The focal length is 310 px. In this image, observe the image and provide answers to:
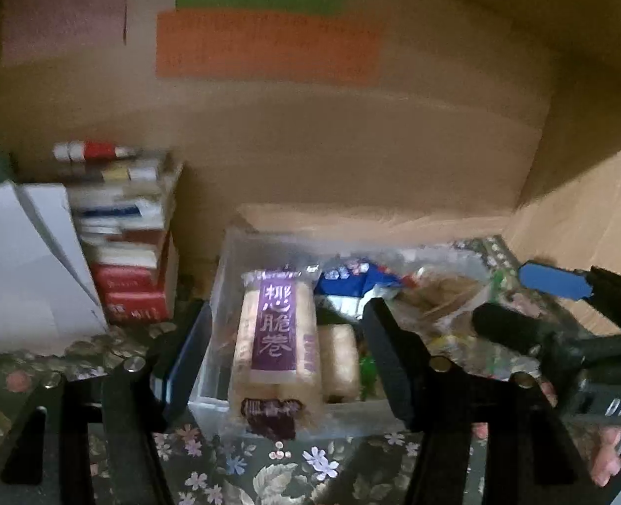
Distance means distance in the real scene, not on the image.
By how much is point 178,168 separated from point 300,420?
9.16 inches

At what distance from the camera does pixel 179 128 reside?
0.245 meters

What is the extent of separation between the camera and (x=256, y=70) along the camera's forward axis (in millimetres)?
230

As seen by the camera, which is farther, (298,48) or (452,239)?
(452,239)

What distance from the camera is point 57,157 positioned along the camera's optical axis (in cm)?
20.3

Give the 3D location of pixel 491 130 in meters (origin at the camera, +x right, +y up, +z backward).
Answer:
(0.244, 0.154, -0.329)

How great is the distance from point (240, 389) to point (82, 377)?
0.137 metres

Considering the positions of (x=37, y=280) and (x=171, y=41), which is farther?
(x=171, y=41)

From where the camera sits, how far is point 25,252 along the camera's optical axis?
0.461 feet

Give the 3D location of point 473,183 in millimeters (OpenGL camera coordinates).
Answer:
(232, 92, -378)

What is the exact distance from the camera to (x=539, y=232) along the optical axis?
1.269 ft

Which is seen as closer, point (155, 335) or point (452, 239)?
point (155, 335)

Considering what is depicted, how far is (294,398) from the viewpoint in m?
0.128

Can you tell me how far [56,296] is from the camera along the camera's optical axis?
6.87 inches

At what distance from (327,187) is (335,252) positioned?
86mm

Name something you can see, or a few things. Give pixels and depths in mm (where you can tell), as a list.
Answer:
- blue packet (353, 286): 231 mm
- cardboard wall (338, 130): 288 mm
- counter (239, 476): 166 mm
- clear plastic bin (214, 303)

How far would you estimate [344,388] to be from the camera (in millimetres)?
159

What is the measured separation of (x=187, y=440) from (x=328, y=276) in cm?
16.5
